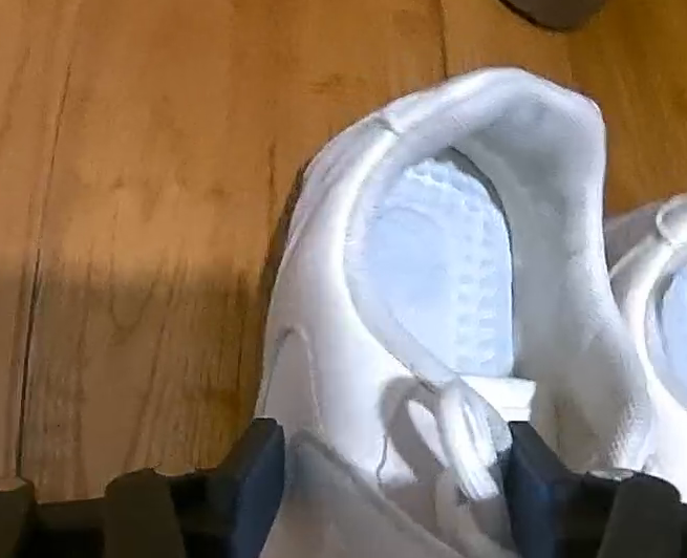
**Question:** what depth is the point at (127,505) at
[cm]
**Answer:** 8.7

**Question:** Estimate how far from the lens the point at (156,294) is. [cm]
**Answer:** 23.0

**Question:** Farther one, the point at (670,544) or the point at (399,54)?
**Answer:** point at (399,54)

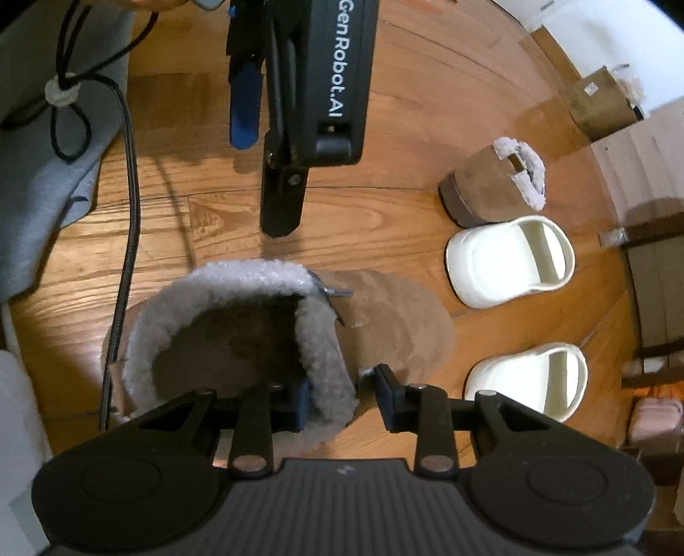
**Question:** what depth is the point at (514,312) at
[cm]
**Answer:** 36.9

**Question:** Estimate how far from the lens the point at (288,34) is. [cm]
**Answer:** 7.2

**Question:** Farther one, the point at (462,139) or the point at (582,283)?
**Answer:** point at (582,283)

